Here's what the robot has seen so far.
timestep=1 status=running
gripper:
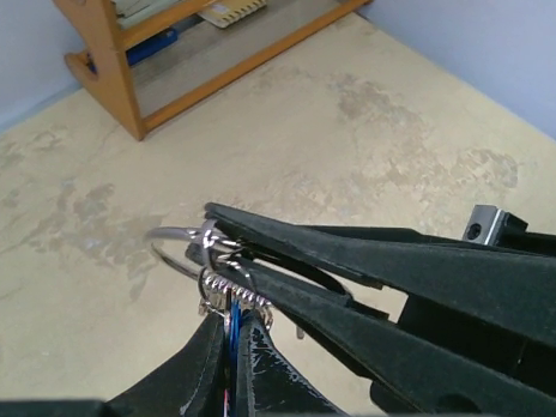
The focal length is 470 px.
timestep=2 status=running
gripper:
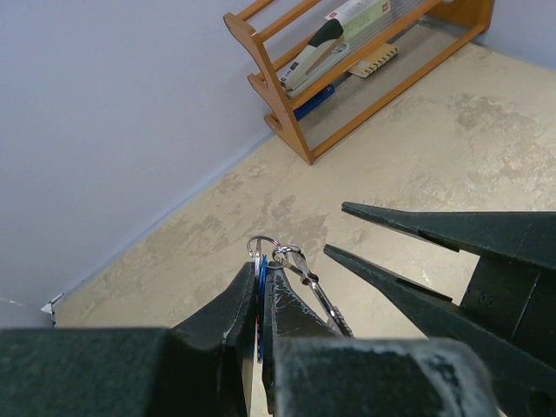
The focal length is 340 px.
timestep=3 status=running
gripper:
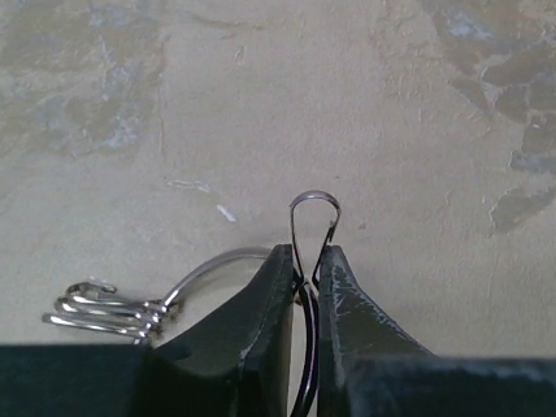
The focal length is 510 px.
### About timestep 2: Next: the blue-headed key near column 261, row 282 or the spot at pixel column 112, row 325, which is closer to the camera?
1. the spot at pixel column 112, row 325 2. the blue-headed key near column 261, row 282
2

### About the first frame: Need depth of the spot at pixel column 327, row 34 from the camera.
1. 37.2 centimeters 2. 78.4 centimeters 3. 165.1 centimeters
2

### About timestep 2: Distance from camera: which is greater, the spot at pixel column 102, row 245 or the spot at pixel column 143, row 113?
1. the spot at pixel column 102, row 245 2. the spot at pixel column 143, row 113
1

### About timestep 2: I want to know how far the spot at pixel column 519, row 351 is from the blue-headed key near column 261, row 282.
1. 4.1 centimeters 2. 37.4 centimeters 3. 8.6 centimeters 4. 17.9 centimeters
3

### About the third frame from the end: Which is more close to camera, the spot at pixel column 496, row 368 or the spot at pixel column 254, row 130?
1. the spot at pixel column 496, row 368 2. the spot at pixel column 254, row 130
1

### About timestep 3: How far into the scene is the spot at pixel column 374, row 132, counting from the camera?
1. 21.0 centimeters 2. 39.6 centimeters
1

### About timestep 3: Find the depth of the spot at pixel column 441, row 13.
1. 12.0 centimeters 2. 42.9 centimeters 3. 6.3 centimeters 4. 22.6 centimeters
4

